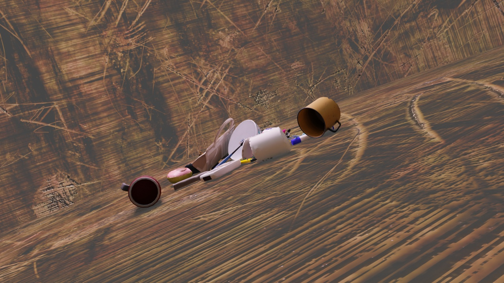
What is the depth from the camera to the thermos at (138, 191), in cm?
101.8
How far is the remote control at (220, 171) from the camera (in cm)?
106.9
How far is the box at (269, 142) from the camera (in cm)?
101.0
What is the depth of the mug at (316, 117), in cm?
109.5
